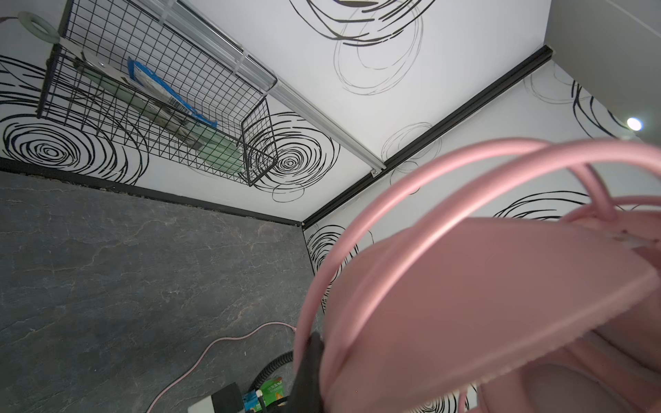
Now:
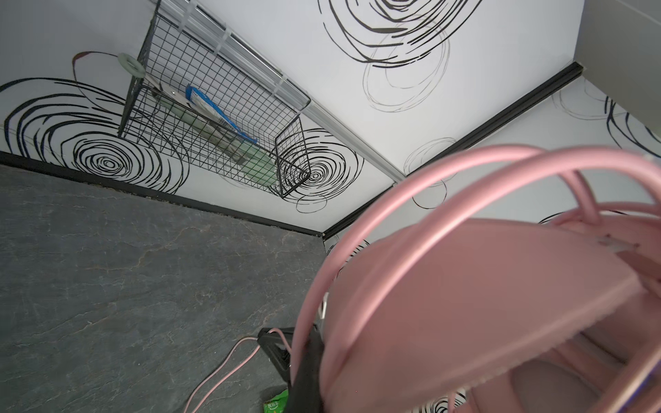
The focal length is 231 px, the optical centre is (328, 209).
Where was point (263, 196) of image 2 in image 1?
[236, 186]
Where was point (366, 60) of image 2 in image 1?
[335, 37]
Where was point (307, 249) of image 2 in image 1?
[285, 239]
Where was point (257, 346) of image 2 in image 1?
[232, 341]
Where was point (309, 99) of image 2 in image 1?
[275, 79]
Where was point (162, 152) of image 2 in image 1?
[114, 139]
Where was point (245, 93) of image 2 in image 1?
[203, 71]
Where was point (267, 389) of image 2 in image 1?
[244, 383]
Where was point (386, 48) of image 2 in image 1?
[356, 24]
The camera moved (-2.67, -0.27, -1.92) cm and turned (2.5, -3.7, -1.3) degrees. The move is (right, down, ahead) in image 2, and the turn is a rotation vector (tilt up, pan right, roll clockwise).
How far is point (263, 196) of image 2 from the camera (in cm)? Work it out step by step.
In image 1: (236, 186)
Lens distortion: small
Without the rotation = (236, 186) rotated by (-2.5, 3.7, 1.3) degrees = (254, 195)
Disparity in x = 254 - 263 = -9 px, too small to triangulate
Depth by eye ~ 75.5 cm
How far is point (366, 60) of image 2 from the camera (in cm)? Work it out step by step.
In image 1: (335, 37)
Lens distortion: small, but non-square pixels can throw off triangulation
Depth by eye ~ 47.3 cm
